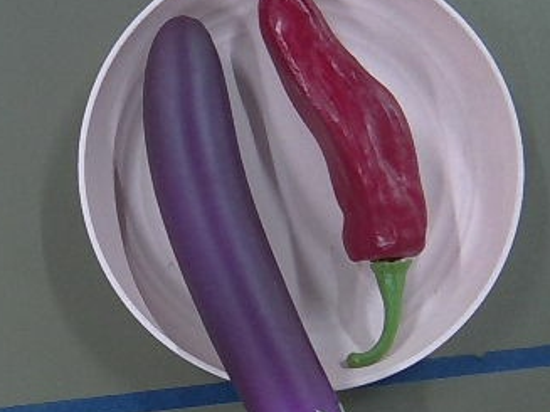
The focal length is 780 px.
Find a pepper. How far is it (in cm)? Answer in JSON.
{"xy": [354, 115], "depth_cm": 34.0}
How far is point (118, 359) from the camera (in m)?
0.37
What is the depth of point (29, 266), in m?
0.37
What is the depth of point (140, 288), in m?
0.35
